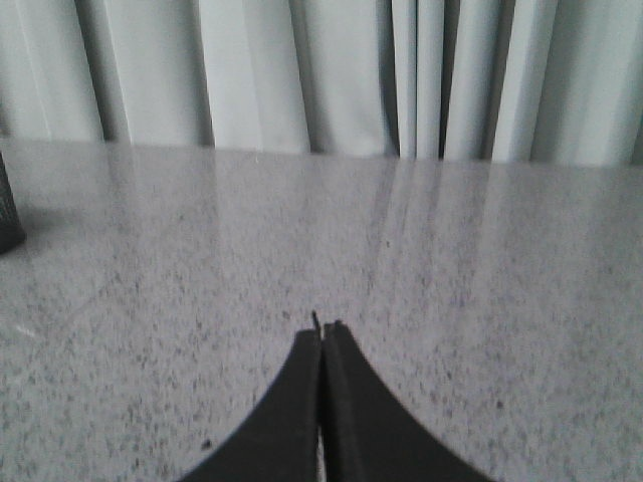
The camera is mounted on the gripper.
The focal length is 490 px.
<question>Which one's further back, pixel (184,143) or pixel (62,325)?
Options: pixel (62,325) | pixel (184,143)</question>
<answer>pixel (184,143)</answer>
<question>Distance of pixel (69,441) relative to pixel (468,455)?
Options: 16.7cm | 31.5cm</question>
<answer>16.7cm</answer>
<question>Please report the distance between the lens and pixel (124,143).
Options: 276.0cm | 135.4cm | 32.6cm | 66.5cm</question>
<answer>66.5cm</answer>
